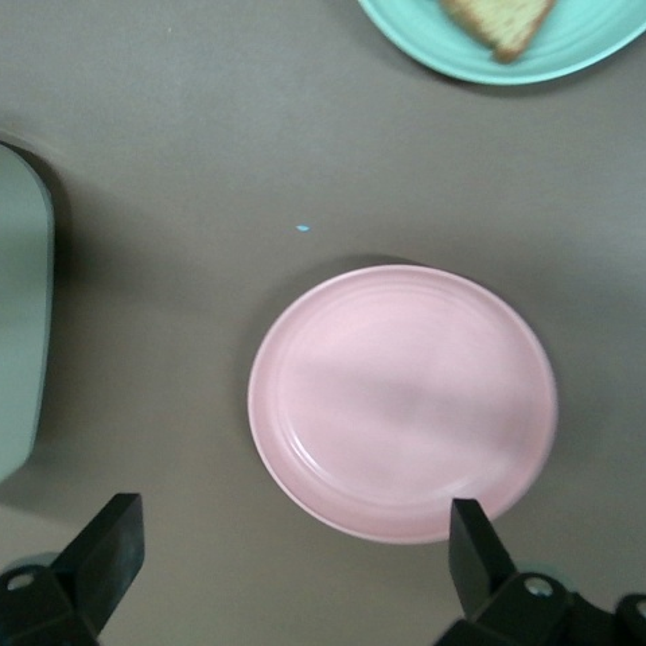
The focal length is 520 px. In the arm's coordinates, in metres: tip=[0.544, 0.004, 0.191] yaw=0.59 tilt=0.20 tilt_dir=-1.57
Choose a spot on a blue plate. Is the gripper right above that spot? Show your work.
Blue plate: pixel (582, 32)
Going straight down, the gripper lands at: (345, 348)
Error right in the picture ~ 0.133 m
Error up in the picture ~ 0.184 m
Picture right, in the arm's axes = (cos(yaw), sin(yaw)) = (cos(0.59), sin(0.59)) = (0.831, 0.556)
Picture up, in the arm's axes = (-sin(yaw), cos(yaw)) = (-0.556, 0.831)
Move = error right * picture right + error up * picture up = 0.133 * (0.831, 0.556) + 0.184 * (-0.556, 0.831) = (0.008, 0.227) m
Goal = tip + move = (0.544, 0.004) + (0.008, 0.227) = (0.552, 0.231) m
Length of the move = sqrt(0.008**2 + 0.227**2) = 0.227 m
Lined up (within 0.02 m)? 0.227 >= 0.02, so no
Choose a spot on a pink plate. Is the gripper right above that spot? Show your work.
Pink plate: pixel (401, 389)
Going straight down, the gripper lands at: (345, 348)
Error right in the picture ~ 0.038 m
Error up in the picture ~ -0.030 m
Picture right, in the arm's axes = (cos(yaw), sin(yaw)) = (cos(0.59), sin(0.59)) = (0.831, 0.556)
Picture up, in the arm's axes = (-sin(yaw), cos(yaw)) = (-0.556, 0.831)
Move = error right * picture right + error up * picture up = 0.038 * (0.831, 0.556) + (-0.030) * (-0.556, 0.831) = (0.048, -0.004) m
Goal = tip + move = (0.544, 0.004) + (0.048, -0.004) = (0.592, 0.000) m
Length of the move = sqrt(0.048**2 + (-0.004)**2) = 0.048 m
Lined up (within 0.02 m)? 0.048 >= 0.02, so no
